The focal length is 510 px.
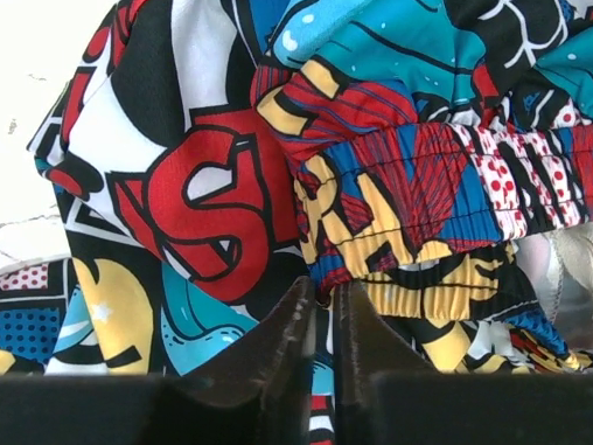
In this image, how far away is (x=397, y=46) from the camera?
140mm

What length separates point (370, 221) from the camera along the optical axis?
14.2 cm

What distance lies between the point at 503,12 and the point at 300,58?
7.8 cm

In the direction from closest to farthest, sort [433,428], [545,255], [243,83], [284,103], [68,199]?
[433,428], [284,103], [243,83], [68,199], [545,255]

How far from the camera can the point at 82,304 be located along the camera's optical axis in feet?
0.616

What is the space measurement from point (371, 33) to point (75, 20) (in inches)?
4.40

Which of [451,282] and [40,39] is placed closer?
[451,282]

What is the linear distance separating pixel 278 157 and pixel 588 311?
0.154m

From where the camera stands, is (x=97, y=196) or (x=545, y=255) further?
(x=545, y=255)

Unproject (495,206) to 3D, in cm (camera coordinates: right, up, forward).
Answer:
(6.5, 0.5, 15.9)

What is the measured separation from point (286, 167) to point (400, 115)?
43 mm

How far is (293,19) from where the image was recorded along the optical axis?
0.129 metres

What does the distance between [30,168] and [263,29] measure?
10.8cm

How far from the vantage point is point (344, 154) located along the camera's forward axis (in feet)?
0.459

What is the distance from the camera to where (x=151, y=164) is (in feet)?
0.463

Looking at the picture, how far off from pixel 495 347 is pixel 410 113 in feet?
0.355

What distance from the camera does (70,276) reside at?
20.0 cm

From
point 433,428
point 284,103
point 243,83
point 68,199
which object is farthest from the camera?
point 68,199

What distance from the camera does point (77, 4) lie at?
185mm

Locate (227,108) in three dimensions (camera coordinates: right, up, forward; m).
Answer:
(-0.021, 0.035, 0.158)

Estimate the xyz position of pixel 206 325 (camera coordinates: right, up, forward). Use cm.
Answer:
(-3.6, -4.1, 20.6)

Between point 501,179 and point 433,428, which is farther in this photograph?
point 501,179

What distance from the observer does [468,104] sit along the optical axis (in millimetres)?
159
